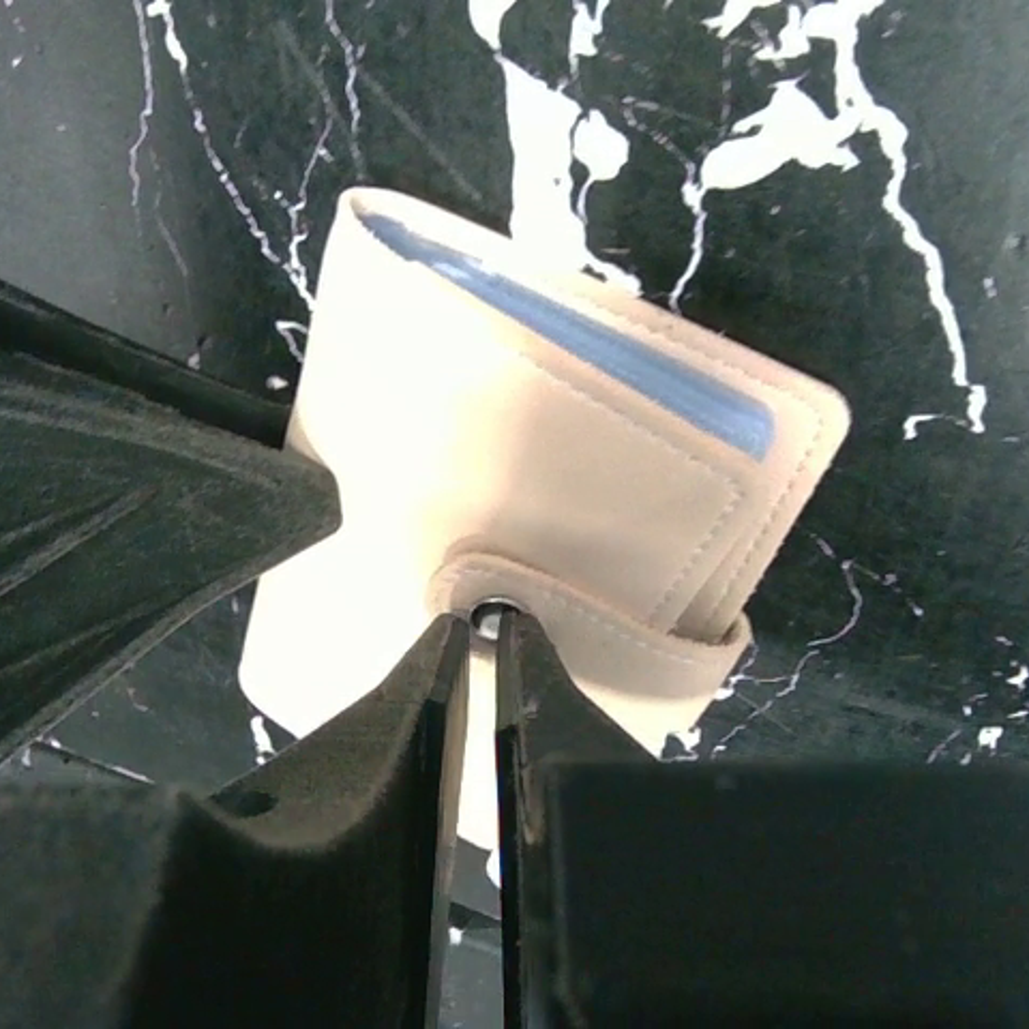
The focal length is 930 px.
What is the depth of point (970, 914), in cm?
3.0
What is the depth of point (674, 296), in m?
0.13
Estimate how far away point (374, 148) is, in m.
0.14
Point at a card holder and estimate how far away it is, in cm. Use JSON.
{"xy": [573, 451], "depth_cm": 13.6}
